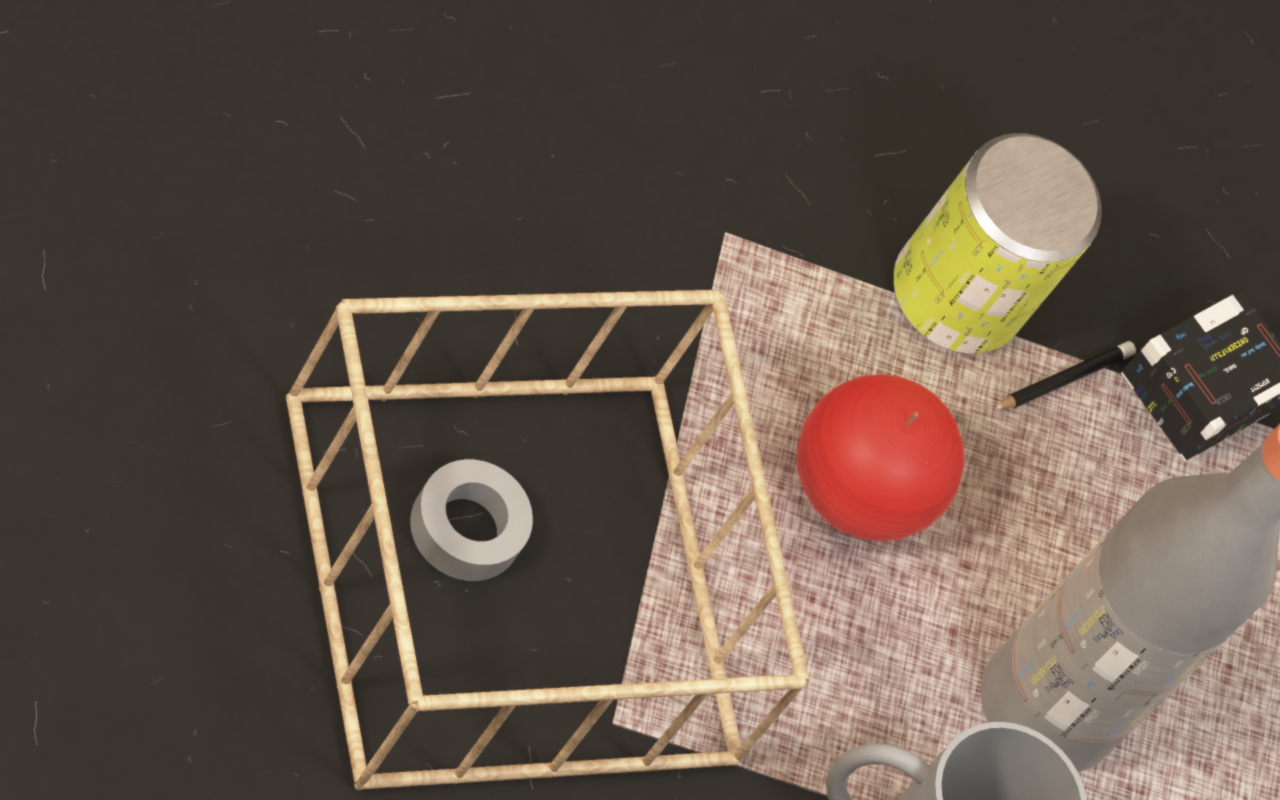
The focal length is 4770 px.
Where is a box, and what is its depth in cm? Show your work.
Location: (1209, 375)
Edge pixels: (1180, 323), (1241, 429)
Size in pixels = √((1241 - 1180)² + (429 - 323)²) = 122 px
Physical size ≈ 6.4 cm
Depth = focal length × physical size / size in pixels = 4770 × 6.4 / 122 = 250.2 cm
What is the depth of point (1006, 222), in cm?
238.8
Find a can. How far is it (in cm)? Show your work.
Location: (997, 243)
Edge pixels: (926, 336), (1068, 152)
Size in pixels = √((1068 - 926)² + (336 - 152)²) = 232 px
Physical size ≈ 12.5 cm
Depth = focal length × physical size / size in pixels = 4770 × 12.5 / 232 = 257.0 cm
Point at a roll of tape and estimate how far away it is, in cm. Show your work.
Location: (461, 549)
Edge pixels: (438, 569), (504, 470)
Size in pixels = √((504 - 438)² + (569 - 470)²) = 119 px
Physical size ≈ 6.1 cm
Depth = focal length × physical size / size in pixels = 4770 × 6.1 / 119 = 244.5 cm
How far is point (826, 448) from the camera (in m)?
2.356
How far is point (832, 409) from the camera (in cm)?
236.4
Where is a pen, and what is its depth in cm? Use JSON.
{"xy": [1068, 376], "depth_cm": 248.4}
